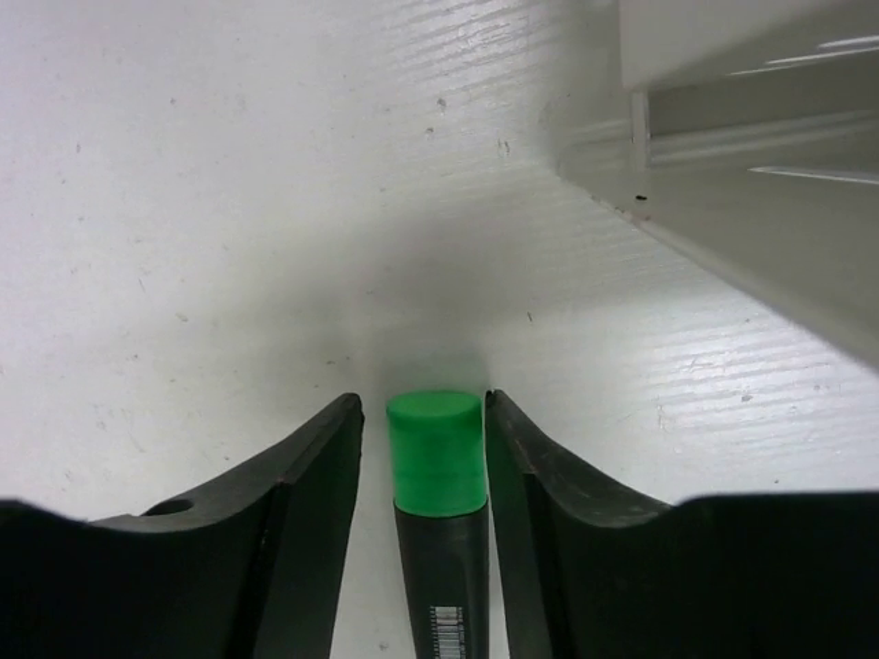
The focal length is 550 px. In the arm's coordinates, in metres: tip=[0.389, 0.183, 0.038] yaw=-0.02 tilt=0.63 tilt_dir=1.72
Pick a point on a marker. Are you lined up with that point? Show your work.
Marker: at (434, 426)
Where the gripper would land if lowered straight down: (423, 403)
Error right in the image ≈ 0.004 m
Error up in the image ≈ -0.004 m
Image right, in the arm's axes = (cos(yaw), sin(yaw)) = (cos(-0.02), sin(-0.02)) = (1.000, -0.020)
Image up, in the arm's axes = (-sin(yaw), cos(yaw)) = (0.020, 1.000)
Move = error right × image right + error up × image up = 0.004 × (1.000, -0.020) + (-0.004) × (0.020, 1.000) = (0.004, -0.004) m
New position = tip + move = (0.389, 0.183) + (0.004, -0.004) = (0.393, 0.179) m
Length of the move = √(0.004² + (-0.004)²) = 0.006 m
Lined up (within 0.02 m)? 0.006 < 0.02, so yes
